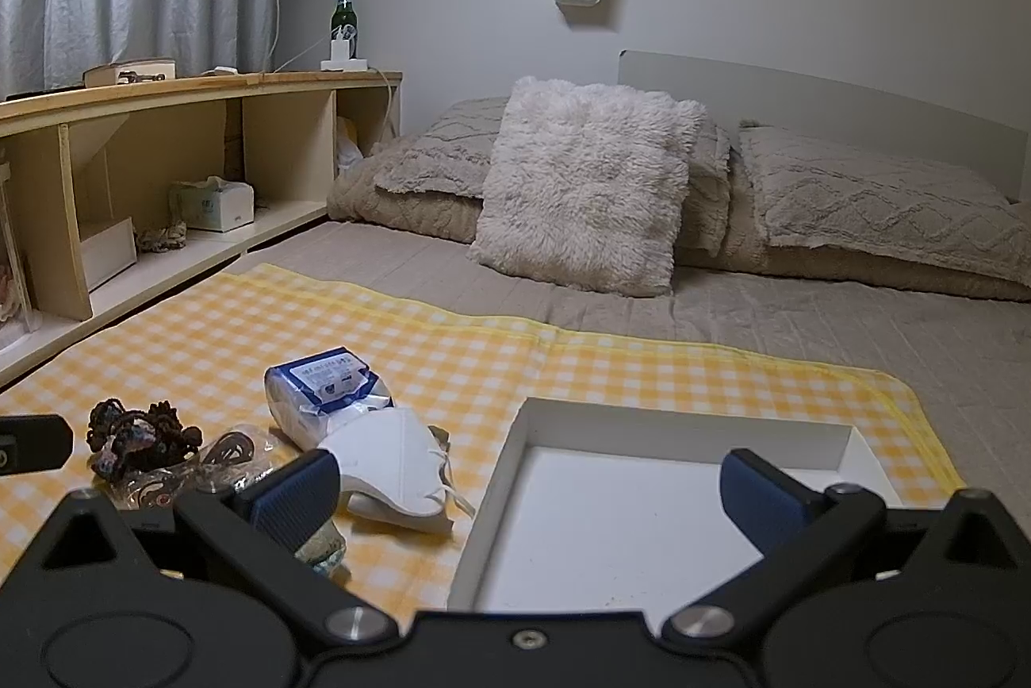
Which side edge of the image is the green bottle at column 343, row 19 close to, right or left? left
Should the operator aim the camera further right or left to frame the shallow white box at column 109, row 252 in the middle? left
